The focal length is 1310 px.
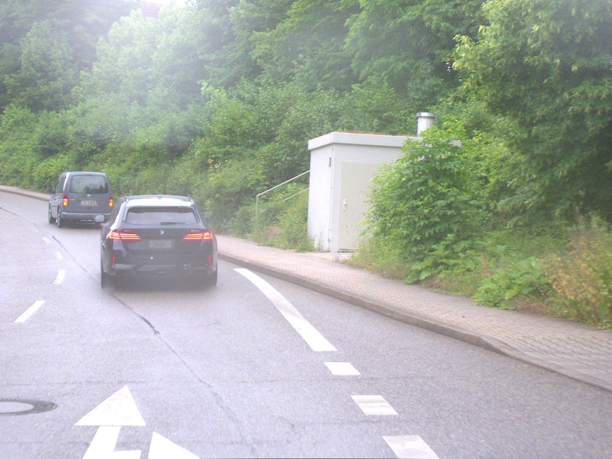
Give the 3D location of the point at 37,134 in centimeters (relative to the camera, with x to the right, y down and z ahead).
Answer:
(-1623, -569, 7918)

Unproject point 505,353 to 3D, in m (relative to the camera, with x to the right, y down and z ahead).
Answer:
(2.05, 1.27, 13.52)

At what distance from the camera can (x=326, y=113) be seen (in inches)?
1520

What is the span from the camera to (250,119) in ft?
141

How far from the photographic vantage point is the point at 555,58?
18.1 meters

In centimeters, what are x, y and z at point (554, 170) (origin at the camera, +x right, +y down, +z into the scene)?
(370, -87, 1949)

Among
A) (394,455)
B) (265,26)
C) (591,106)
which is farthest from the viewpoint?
(265,26)

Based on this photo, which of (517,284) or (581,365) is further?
(517,284)

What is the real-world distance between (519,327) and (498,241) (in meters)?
6.34

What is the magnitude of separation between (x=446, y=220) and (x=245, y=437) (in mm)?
13180

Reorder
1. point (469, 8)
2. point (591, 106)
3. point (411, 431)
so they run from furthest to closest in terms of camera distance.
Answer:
point (469, 8) > point (591, 106) > point (411, 431)

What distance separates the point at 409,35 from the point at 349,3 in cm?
557

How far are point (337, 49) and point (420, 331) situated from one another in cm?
3115

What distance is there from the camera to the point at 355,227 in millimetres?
30217

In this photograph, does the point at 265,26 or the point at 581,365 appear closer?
the point at 581,365

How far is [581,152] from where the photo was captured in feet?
61.8

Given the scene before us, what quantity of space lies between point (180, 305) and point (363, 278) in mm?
4516

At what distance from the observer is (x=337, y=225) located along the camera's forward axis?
30569 mm

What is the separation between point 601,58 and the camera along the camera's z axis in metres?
18.4

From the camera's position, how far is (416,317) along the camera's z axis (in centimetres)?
1644

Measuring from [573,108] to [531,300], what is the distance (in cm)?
318

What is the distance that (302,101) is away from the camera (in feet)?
132

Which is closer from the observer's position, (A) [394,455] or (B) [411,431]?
(A) [394,455]
